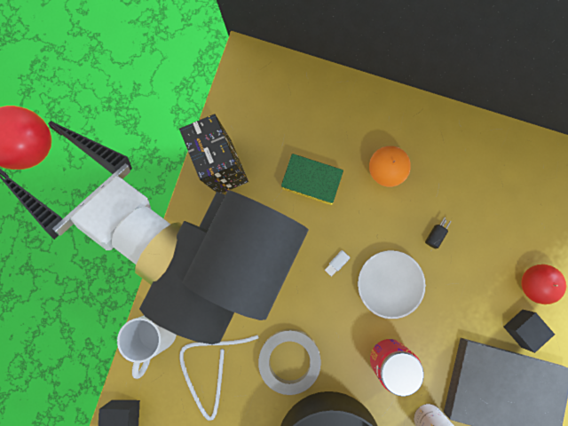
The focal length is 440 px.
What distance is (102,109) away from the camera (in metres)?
1.864

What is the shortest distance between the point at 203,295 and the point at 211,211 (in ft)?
0.629

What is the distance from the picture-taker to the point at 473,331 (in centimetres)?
81.6

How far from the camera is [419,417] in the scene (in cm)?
77.5

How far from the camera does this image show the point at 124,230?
54.5 cm

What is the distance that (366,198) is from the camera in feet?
2.798

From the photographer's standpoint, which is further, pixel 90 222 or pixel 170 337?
pixel 170 337

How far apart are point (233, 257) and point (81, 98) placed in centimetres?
168.8

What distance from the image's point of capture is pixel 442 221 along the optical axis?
81.8 centimetres

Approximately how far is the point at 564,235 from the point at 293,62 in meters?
0.633

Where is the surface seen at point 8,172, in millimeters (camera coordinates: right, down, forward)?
(-1119, -164, 1854)

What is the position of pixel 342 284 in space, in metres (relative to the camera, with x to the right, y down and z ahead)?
(0.112, 0.137, 0.838)

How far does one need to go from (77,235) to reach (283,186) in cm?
129.0

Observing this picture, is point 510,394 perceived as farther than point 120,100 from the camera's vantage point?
No

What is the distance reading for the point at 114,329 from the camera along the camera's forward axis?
1765mm

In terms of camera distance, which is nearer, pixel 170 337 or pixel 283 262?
pixel 283 262

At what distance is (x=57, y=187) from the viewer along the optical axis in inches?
72.35
